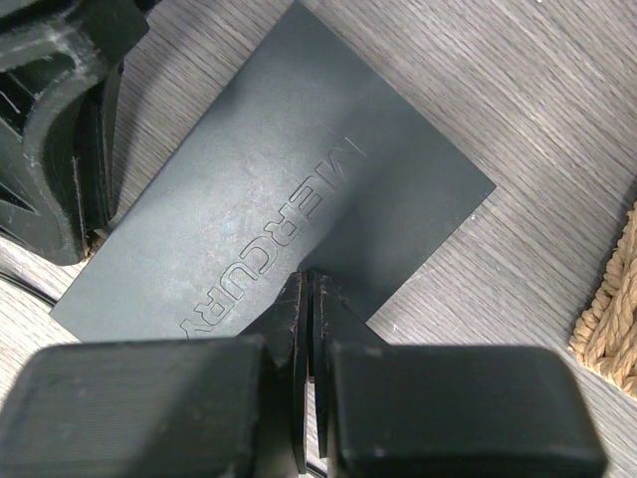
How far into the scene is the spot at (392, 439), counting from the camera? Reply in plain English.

Seen from the camera, the spot at (392, 439) lies at a depth of 3.0 centimetres.

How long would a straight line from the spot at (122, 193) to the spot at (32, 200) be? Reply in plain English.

The spot at (122, 193) and the spot at (32, 200) are 5.1 centimetres apart.

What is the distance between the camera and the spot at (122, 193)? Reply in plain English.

The spot at (122, 193) sits 17.5 centimetres from the camera.

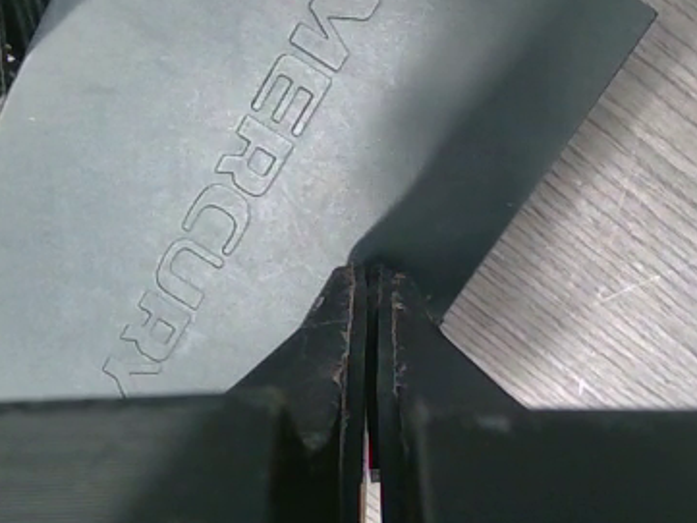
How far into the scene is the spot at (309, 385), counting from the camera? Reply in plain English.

Seen from the camera, the spot at (309, 385) lies at a depth of 8.9 centimetres.

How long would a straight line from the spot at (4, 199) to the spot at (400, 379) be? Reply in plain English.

The spot at (4, 199) and the spot at (400, 379) are 10.3 centimetres apart.

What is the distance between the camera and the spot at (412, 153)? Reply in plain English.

The spot at (412, 153) sits 13.9 centimetres from the camera.

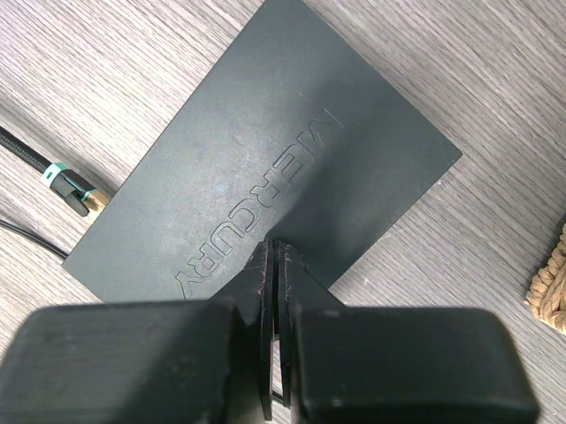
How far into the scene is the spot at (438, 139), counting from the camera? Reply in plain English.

Seen from the camera, the spot at (438, 139) lies at a depth of 13.8 centimetres.

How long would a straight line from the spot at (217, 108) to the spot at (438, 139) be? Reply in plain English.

The spot at (217, 108) and the spot at (438, 139) are 9.0 centimetres apart.

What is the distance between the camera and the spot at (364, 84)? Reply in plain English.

The spot at (364, 84) sits 13.7 centimetres from the camera.

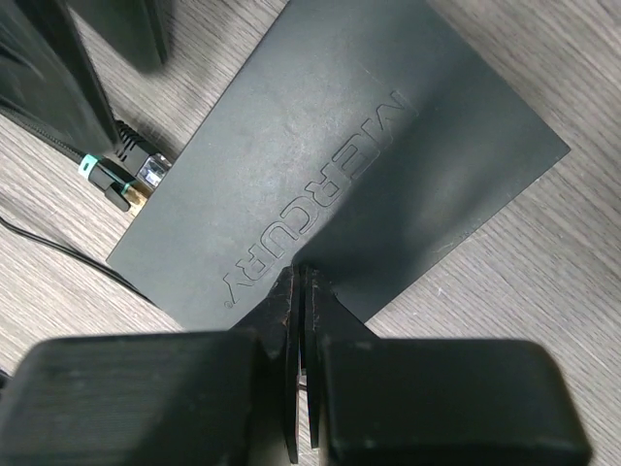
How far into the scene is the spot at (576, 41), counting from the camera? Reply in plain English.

Seen from the camera, the spot at (576, 41) lies at a depth of 13.2 centimetres.

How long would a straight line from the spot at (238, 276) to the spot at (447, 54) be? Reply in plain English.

The spot at (238, 276) and the spot at (447, 54) are 11.1 centimetres apart.

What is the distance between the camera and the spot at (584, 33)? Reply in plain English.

The spot at (584, 33) sits 13.1 centimetres from the camera.

